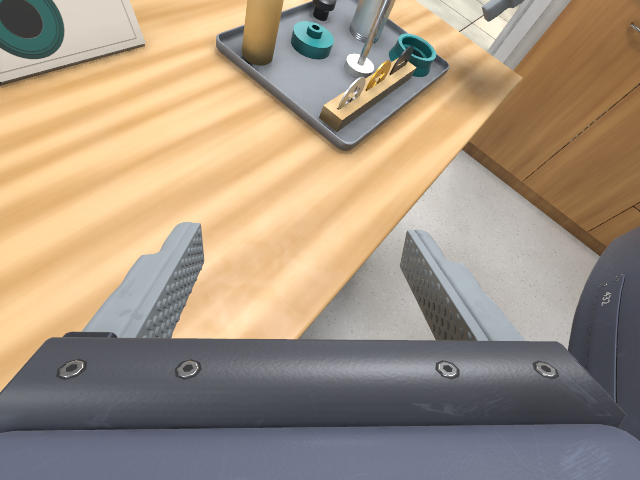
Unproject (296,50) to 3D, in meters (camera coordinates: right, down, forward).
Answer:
(-0.033, -0.269, 0.509)

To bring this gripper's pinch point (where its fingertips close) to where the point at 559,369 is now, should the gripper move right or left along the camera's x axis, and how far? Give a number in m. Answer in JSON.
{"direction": "right", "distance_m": 0.056}

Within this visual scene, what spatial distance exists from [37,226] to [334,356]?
1.062ft

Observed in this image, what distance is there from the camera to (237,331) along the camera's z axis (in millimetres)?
298

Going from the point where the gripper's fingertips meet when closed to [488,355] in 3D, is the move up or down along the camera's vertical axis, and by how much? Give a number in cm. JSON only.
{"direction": "down", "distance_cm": 2.2}

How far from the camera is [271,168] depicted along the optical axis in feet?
1.294

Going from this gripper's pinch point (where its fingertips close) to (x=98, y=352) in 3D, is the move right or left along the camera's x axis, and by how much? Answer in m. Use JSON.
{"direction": "left", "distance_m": 0.036}

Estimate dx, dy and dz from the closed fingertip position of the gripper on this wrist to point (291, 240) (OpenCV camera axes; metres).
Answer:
(-0.022, -0.002, 0.192)

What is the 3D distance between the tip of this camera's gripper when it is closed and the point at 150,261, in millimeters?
66

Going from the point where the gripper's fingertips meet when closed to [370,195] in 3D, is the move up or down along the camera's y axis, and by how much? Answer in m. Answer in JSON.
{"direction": "up", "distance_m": 0.054}

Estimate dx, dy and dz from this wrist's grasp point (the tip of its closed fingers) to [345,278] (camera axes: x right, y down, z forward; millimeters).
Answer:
(32, 35, 189)

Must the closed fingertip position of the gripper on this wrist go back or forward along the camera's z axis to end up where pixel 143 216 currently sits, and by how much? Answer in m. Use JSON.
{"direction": "forward", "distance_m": 0.160}

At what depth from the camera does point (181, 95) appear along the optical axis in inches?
16.13

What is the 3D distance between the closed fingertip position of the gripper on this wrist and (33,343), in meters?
0.227

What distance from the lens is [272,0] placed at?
40.1 centimetres

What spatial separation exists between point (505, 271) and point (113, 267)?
153.8 cm

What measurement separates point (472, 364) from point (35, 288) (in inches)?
12.44

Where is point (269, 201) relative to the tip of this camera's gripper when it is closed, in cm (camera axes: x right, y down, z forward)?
(-4.6, -4.3, 20.8)

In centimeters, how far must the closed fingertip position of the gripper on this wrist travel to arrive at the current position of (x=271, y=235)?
19.3

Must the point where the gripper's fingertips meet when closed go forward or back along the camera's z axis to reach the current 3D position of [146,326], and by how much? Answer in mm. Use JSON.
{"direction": "back", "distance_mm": 65}
